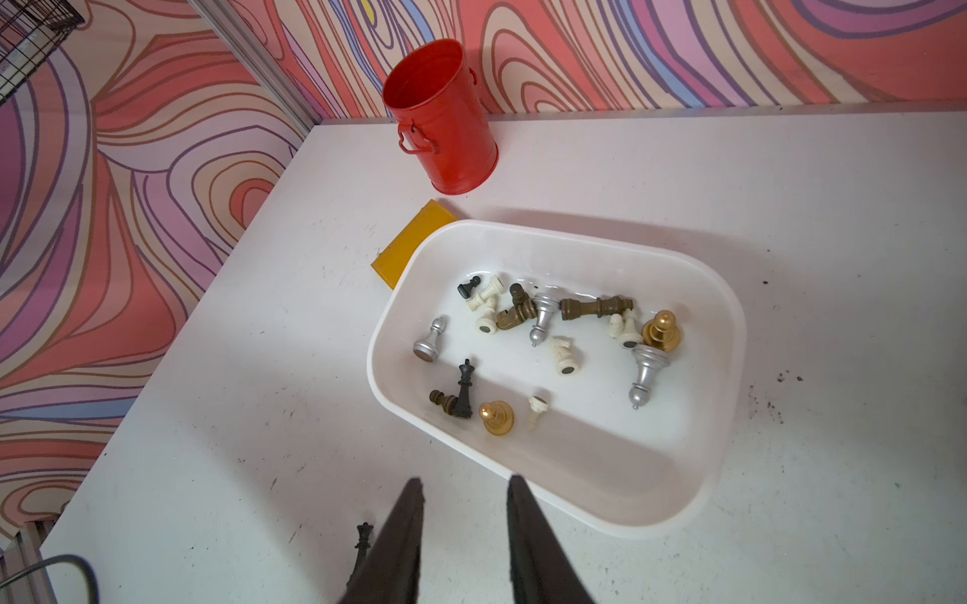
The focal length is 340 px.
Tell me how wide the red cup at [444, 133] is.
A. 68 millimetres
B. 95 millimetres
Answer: B
